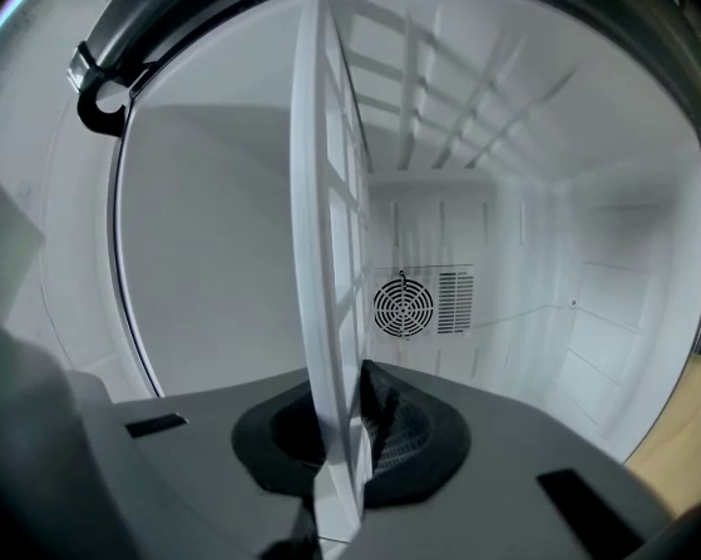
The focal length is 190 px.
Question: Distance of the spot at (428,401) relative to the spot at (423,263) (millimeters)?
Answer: 194 mm

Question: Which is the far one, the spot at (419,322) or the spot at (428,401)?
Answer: the spot at (419,322)

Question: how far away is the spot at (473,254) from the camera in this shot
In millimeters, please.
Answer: 224 mm

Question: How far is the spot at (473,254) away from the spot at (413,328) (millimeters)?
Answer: 130 mm

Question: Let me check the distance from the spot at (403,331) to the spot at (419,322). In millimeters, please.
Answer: 26 mm

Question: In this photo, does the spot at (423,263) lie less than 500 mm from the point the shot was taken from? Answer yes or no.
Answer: yes

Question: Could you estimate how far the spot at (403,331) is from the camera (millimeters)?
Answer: 253 mm

